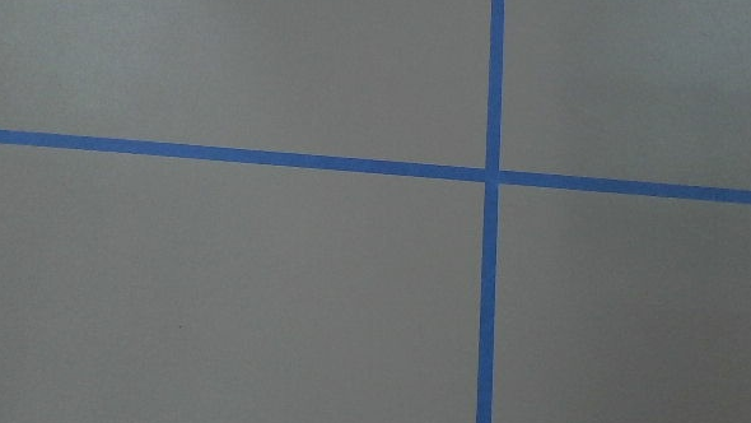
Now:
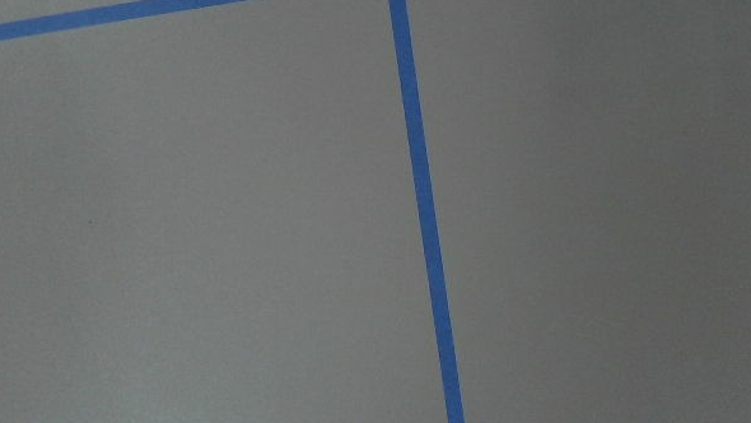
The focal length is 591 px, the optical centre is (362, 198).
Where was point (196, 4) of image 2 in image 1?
[324, 165]
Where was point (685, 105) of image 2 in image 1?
[716, 341]
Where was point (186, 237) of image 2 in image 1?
[261, 361]
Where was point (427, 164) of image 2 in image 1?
[490, 344]
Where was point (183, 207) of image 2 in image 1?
[267, 332]
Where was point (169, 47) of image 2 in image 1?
[293, 194]
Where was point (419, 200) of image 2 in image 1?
[478, 374]
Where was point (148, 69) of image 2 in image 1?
[269, 207]
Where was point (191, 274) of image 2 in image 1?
[257, 397]
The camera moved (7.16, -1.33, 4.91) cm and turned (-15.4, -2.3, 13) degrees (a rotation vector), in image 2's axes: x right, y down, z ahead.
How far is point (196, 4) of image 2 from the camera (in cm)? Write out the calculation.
In image 1: (324, 165)
Lens distortion: small
Corrected for the turn = (324, 165) rotated by (15.4, 2.3, -13) degrees = (321, 8)
Parallax in x = 321 - 196 = 125 px
Pixels from centre = 321 - 362 = -41 px
Depth = (focal length * move right - pixels from centre * move ahead) / parallax = (591 * 7.16 - (-41) * 4.91) / 125 = (4231.56 - (-201.31)) / 125 = 4432.87 / 125 = 35.5 cm
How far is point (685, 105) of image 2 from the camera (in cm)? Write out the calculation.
In image 1: (716, 341)
Lens distortion: small
Corrected for the turn = (716, 341) rotated by (15.4, 2.3, -13) degrees = (751, 96)
Parallax in x = 751 - 685 = 66 px
Pixels from centre = 751 - 362 = 389 px
Depth = (focal length * move right - pixels from centre * move ahead) / parallax = (591 * 7.16 - 389 * 4.91) / 66 = (4231.56 - 1909.99) / 66 = 2321.57 / 66 = 35.2 cm
